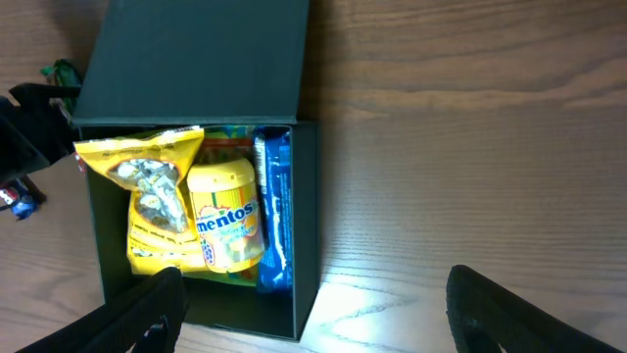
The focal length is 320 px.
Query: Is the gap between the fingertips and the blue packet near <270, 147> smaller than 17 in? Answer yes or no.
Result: Yes
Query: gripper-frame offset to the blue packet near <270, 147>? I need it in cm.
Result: left: 3.5 / down: 2.0 / forward: 18.4
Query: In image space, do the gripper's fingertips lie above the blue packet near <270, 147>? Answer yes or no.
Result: No
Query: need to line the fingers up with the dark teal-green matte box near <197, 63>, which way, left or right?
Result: left
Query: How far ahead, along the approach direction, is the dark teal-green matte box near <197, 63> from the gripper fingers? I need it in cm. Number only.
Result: 20.1
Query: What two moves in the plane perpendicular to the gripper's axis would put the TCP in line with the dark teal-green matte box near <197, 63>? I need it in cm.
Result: left: 9.4 / up: 4.7
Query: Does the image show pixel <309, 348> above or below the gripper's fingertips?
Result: Below
